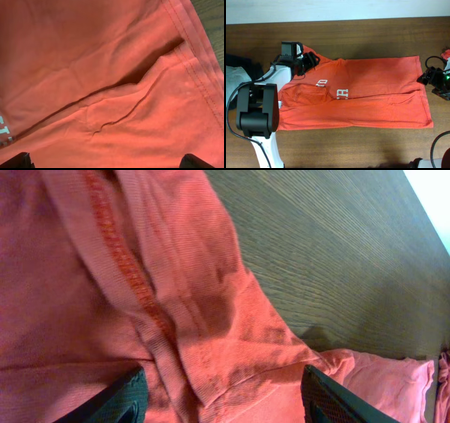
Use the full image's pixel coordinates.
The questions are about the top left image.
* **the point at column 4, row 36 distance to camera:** 299 millimeters
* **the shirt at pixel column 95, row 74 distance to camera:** 256 millimeters
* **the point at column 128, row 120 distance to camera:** 253 millimeters
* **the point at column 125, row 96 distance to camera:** 247 millimeters
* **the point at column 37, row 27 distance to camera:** 272 millimeters
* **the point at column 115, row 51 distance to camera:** 238 millimeters
